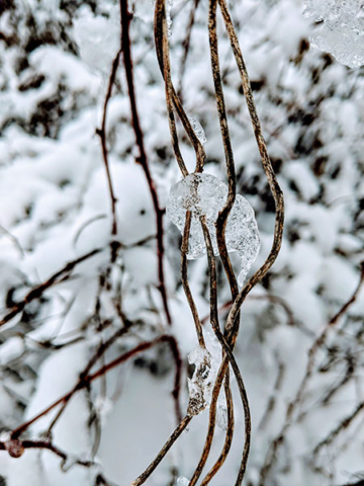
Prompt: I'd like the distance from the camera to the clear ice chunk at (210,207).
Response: 23.0 centimeters.

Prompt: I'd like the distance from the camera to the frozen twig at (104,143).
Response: 36.4 centimeters.

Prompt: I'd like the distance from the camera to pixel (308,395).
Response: 47.5 centimeters.

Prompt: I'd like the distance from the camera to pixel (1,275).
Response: 49.0 centimeters.

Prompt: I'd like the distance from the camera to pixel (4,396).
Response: 44.3 centimeters.

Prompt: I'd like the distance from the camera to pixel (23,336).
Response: 47.1 centimeters.

